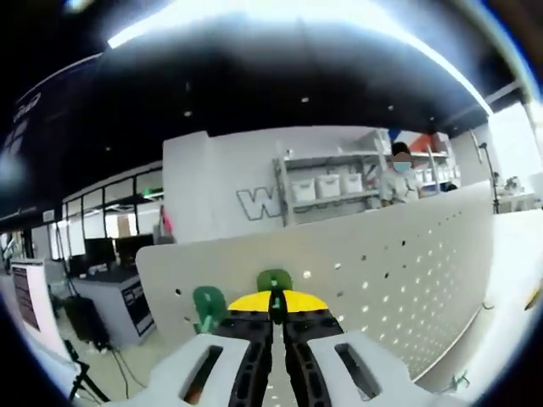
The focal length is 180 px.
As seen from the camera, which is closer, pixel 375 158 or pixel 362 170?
pixel 375 158

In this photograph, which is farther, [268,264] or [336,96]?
[336,96]

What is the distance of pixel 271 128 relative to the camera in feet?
8.850

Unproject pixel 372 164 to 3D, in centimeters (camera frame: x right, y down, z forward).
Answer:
(172.7, -74.4, 281.2)

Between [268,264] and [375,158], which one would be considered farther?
[375,158]

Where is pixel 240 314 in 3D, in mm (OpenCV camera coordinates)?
(-17, 53, 76)

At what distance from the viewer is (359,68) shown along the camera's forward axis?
156.7cm

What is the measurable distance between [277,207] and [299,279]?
2.504 meters

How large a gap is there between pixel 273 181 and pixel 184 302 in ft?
8.447

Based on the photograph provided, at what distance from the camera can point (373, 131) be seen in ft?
7.922

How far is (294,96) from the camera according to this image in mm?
2062

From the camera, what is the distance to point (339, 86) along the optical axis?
1.901 metres

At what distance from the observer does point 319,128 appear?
109.80 inches

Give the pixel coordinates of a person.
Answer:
[399,174]

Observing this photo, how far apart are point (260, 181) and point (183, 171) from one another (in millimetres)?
1158

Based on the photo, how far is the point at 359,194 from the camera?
2.109 meters

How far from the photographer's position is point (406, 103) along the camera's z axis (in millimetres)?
2129

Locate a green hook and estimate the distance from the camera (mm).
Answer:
(274, 281), 119 mm

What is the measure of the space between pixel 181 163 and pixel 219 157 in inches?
22.98
